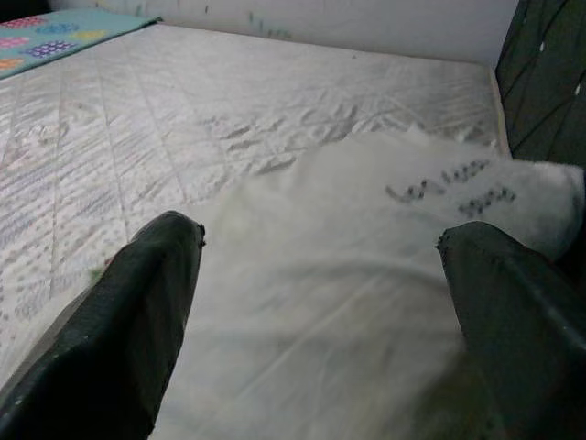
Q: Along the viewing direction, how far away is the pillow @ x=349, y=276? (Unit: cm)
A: 27.9 cm
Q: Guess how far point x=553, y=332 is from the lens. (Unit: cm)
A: 6.2 cm
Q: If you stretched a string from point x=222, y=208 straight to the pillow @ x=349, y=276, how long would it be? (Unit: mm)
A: 144 mm
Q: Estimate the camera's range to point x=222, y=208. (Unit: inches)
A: 14.1 in
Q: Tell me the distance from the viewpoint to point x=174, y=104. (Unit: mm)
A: 885 mm
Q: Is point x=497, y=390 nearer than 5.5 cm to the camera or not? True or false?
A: false
